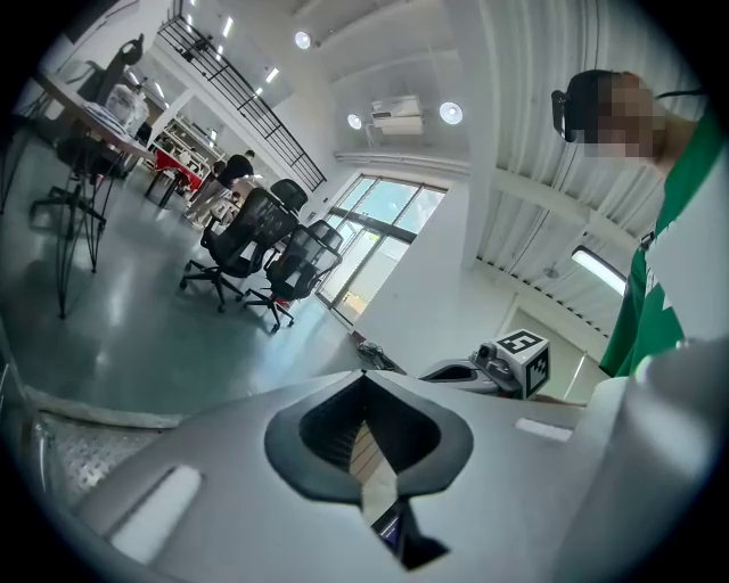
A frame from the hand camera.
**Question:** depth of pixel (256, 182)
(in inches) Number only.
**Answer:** 196.8

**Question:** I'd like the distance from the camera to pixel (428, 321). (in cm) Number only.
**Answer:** 296.8

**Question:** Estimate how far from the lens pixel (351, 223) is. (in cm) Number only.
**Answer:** 514.9

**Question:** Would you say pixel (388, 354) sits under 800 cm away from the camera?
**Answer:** Yes

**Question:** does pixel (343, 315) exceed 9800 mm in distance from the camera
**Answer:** No

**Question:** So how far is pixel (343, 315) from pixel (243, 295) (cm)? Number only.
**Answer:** 272.3

